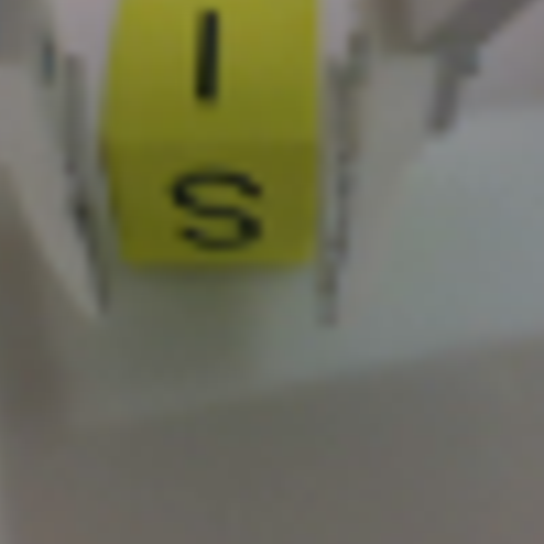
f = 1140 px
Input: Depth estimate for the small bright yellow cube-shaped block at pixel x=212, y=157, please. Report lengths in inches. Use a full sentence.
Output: In camera coordinates, the small bright yellow cube-shaped block at pixel x=212, y=157 has a depth of 6.8 inches.
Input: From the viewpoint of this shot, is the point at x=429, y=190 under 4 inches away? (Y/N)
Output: N.
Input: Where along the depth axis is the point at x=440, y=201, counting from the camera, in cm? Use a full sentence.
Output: In this image, the depth of the point at x=440, y=201 is roughly 20.7 centimetres.
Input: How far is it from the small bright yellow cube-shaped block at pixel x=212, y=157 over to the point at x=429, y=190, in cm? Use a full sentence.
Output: The straight-line distance between the small bright yellow cube-shaped block at pixel x=212, y=157 and the point at x=429, y=190 is 5.3 centimetres.
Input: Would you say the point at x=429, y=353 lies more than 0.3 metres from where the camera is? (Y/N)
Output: N.
